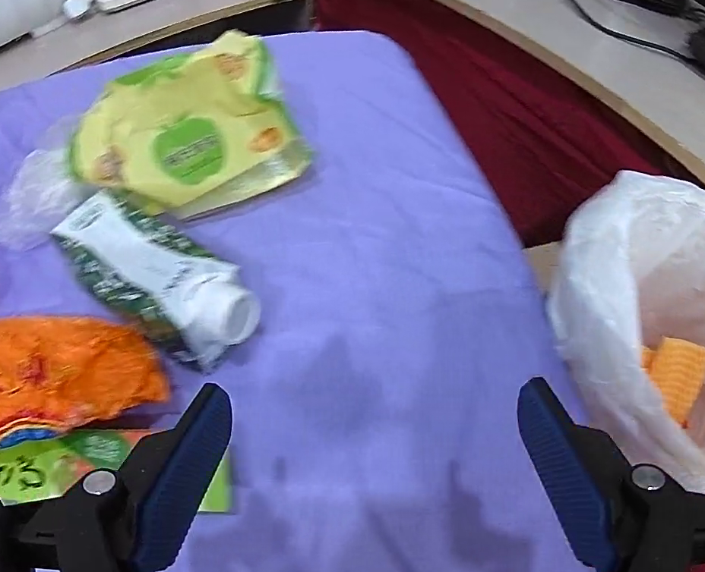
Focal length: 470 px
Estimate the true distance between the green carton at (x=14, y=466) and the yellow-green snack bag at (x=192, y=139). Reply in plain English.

About 0.217 m, straight-line.

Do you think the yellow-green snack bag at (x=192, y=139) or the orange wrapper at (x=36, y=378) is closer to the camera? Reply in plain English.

The orange wrapper is the nearer one.

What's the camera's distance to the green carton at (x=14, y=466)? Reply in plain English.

It's about 0.172 m away.

